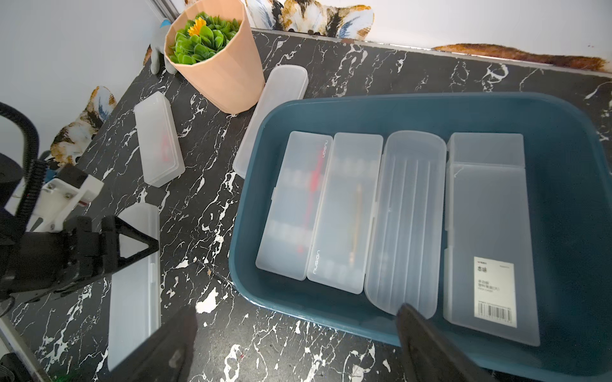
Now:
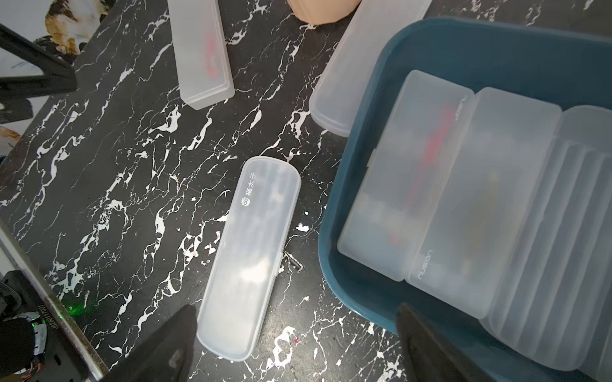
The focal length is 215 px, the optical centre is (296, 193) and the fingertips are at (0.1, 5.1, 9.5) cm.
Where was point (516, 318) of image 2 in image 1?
[386, 287]
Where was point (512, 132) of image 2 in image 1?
[359, 157]
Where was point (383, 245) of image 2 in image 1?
[289, 255]
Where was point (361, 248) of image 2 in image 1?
[273, 261]
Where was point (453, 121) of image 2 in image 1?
[322, 158]
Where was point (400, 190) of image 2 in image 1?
[297, 212]
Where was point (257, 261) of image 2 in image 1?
[207, 294]
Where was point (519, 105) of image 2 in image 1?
[359, 139]
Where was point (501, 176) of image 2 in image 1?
[358, 187]
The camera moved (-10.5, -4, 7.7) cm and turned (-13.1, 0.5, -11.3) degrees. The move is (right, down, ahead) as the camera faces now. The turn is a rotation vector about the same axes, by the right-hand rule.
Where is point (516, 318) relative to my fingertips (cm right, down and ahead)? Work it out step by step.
In image 1: (386, 287)
Lens distortion: small
Corrected for the turn = (386, 287) rotated by (13.1, -0.5, 11.3) degrees = (363, 247)
Shift in x = 363 − 516 = -153 px
Pixels from centre = 363 − 296 = 67 px
Depth = (focal length × move right − pixels from centre × move ahead) ÷ shift = (215 × (-10.5) − 67 × 7.7) ÷ (-153) = (-2257.5 − 515.9) ÷ (-153) = -2773.4 ÷ (-153) = 18.1 cm
Right of the camera ≈ 18.7 cm
Down from the camera ≈ 9.9 cm
From the fingertips = (right, down, depth) − fingertips = (18.7, 9.9, 18.1) − (0.1, 5.1, 9.5) = (18.6, 4.8, 8.6) cm
Between the fingers? no
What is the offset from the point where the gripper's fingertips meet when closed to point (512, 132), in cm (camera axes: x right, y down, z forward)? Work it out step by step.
In image 1: (359, 157)
Lens distortion: small
Corrected for the turn = (359, 157) rotated by (13.1, -0.5, 11.3) degrees = (372, 118)
Shift in x = 372 − 512 = -140 px
Pixels from centre = 372 − 296 = 76 px
Depth = (focal length × move right − pixels from centre × move ahead) ÷ shift = (215 × (-10.5) − 76 × 7.7) ÷ (-140) = (-2257.5 − 585.2) ÷ (-140) = -2842.7 ÷ (-140) = 20.3 cm
Right of the camera ≈ 20.5 cm
Down from the camera ≈ -5.4 cm
From the fingertips = (right, down, depth) − fingertips = (20.5, -5.4, 20.3) − (0.1, 5.1, 9.5) = (20.4, -10.5, 10.8) cm
Between the fingers? no
